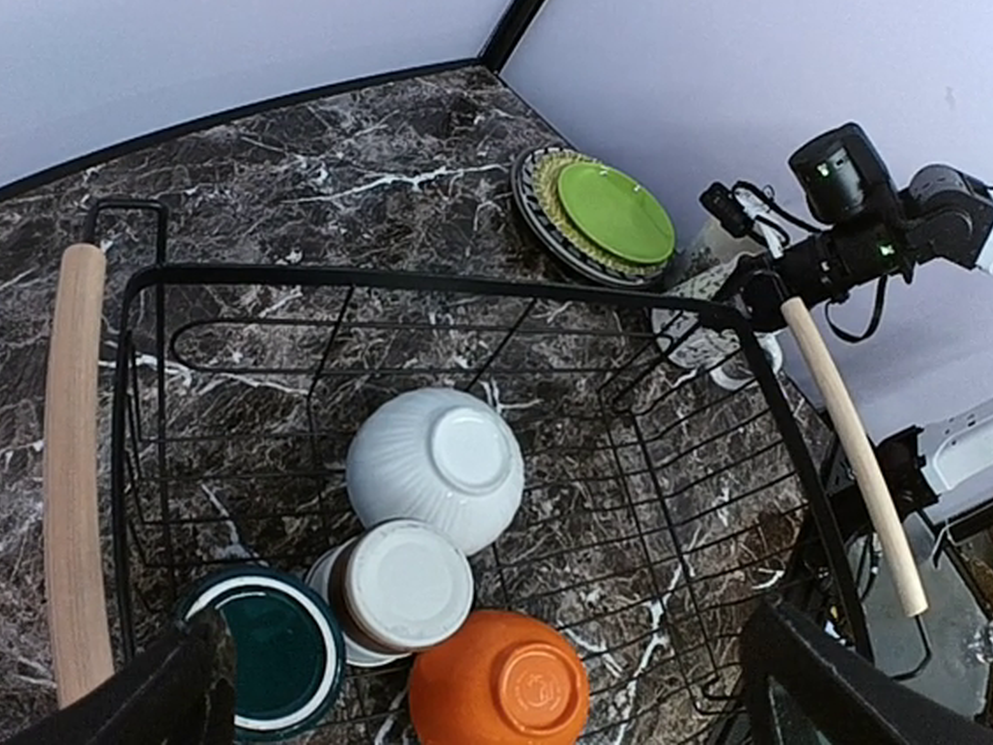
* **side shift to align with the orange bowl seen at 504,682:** Right: 1.2cm.
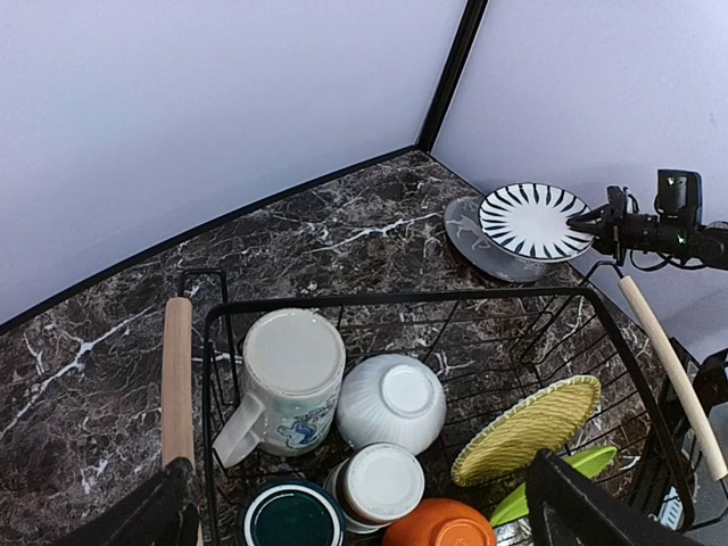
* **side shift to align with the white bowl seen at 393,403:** Right: 3.2cm.
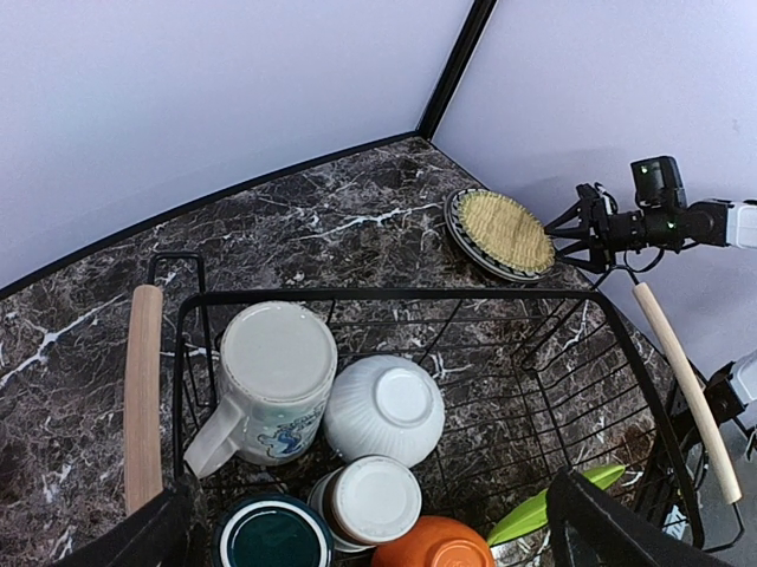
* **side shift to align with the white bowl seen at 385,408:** Right: 1.0cm.
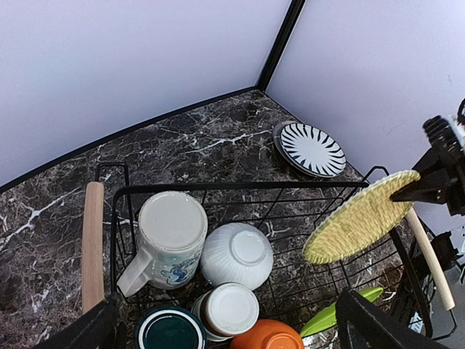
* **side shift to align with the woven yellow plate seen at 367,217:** Right: 18.1cm.
